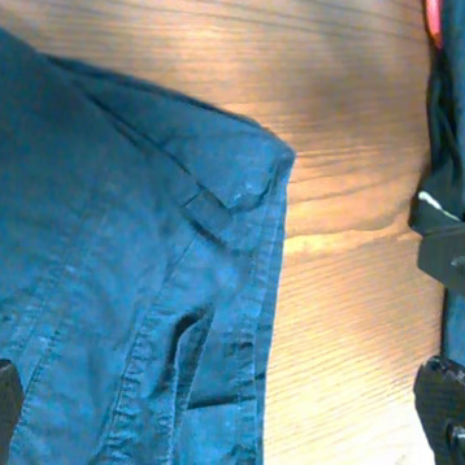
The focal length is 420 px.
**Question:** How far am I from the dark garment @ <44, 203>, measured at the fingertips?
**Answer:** 0.200 meters

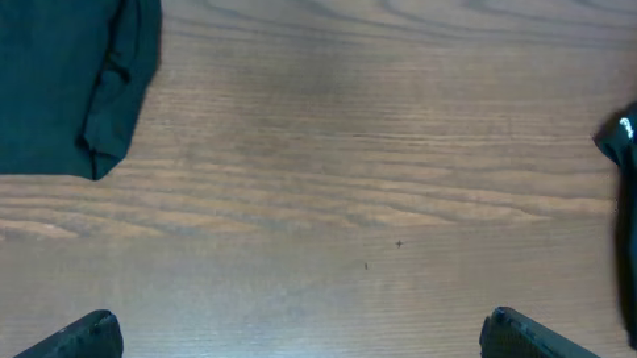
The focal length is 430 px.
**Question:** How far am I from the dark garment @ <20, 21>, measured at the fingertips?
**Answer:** 0.414 meters

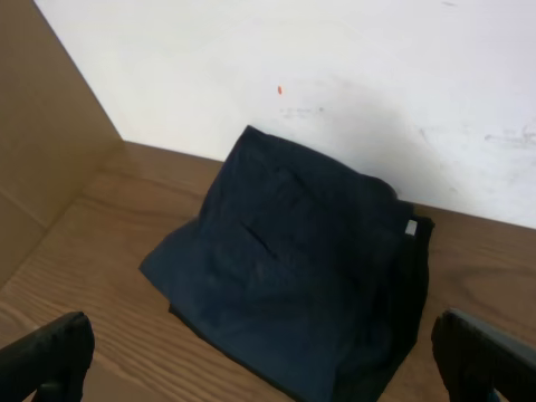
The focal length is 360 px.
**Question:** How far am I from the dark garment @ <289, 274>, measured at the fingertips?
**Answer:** 0.328 meters

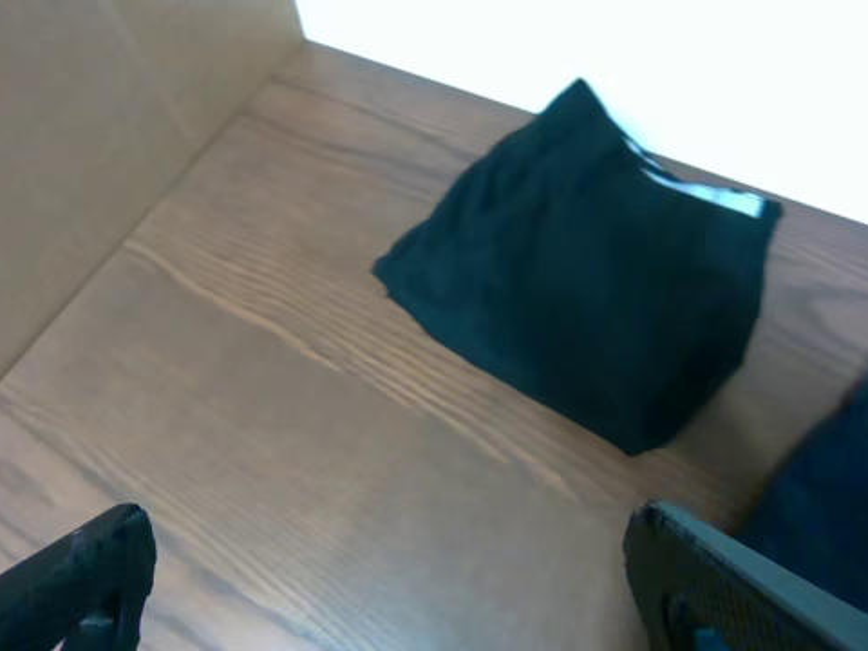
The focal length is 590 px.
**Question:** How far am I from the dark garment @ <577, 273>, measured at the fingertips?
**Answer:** 0.446 meters

